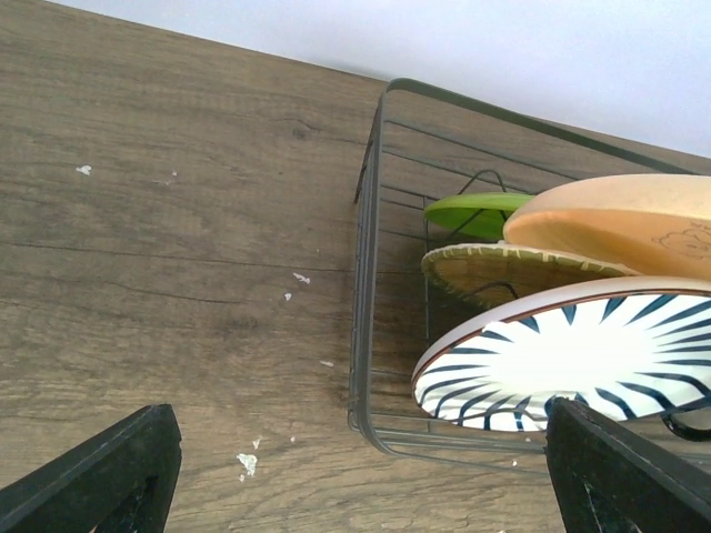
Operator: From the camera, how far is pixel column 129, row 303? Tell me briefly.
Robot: Pixel column 129, row 303 is at a depth of 30.3 cm.
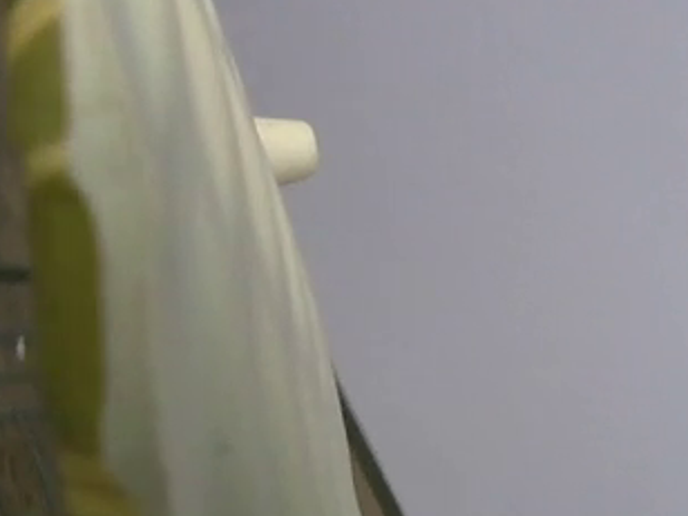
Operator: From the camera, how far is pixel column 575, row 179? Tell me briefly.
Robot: Pixel column 575, row 179 is at a depth of 52.7 cm.
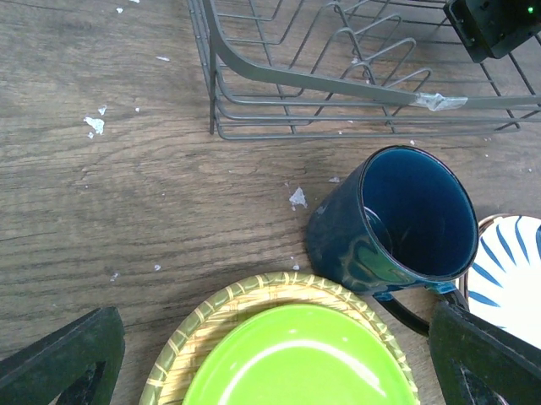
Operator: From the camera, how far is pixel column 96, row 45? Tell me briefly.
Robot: Pixel column 96, row 45 is at a depth of 26.6 cm.
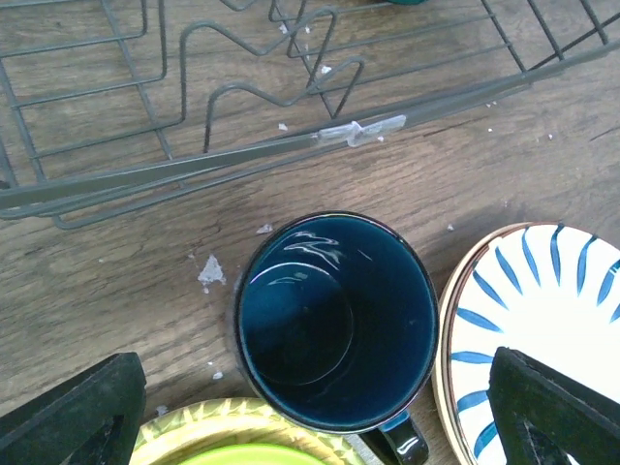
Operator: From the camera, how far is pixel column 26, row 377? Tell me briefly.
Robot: Pixel column 26, row 377 is at a depth of 18.5 cm.
